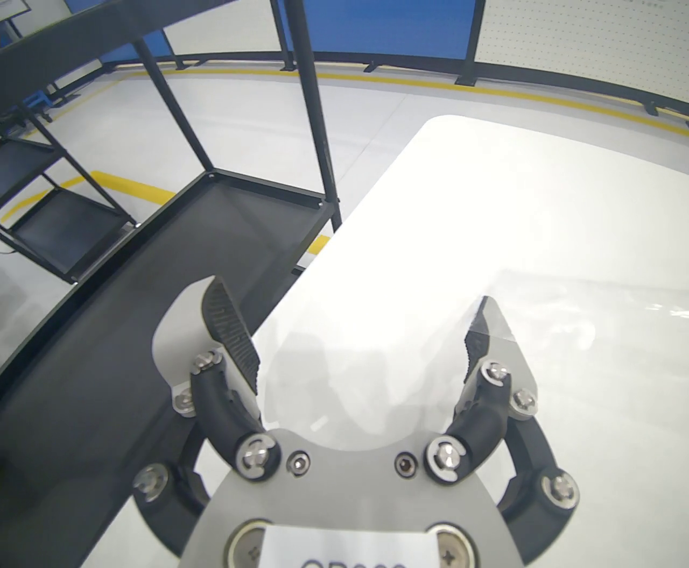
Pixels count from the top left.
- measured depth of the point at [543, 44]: 136 cm
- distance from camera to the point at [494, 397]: 7 cm
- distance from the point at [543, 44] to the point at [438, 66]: 63 cm
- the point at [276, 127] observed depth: 153 cm
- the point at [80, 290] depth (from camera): 48 cm
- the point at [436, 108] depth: 149 cm
